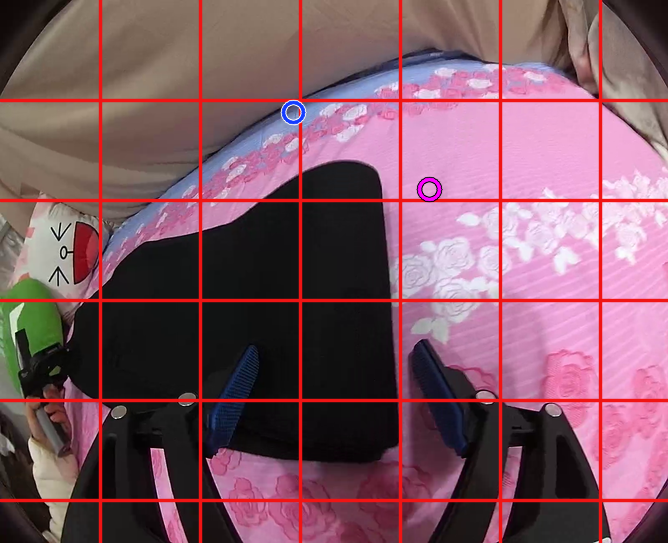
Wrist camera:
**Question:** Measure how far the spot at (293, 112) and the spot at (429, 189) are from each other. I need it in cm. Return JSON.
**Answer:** {"estimate_cm": 34}

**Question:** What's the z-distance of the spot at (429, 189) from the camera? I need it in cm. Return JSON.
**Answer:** {"estimate_cm": 17}

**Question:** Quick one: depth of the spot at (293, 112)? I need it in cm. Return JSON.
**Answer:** {"estimate_cm": 38}

